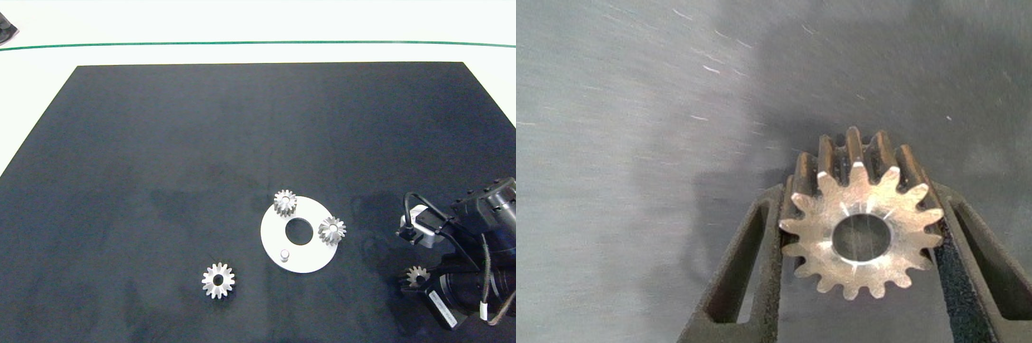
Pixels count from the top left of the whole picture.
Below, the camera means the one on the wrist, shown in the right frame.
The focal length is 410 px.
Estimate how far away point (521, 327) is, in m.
0.17
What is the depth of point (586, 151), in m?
0.13
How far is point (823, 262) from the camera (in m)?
0.11
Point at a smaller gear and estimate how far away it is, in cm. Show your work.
Location: (859, 235)
Edges: (847, 298), (879, 133)
Apparent size = √((879 - 847)² + (298 - 133)²) = 168 px
Actual size ≈ 4.7 cm
Distance = focal length · actual size / apparent size = 410 · 4.7 / 168 = 11.5 cm
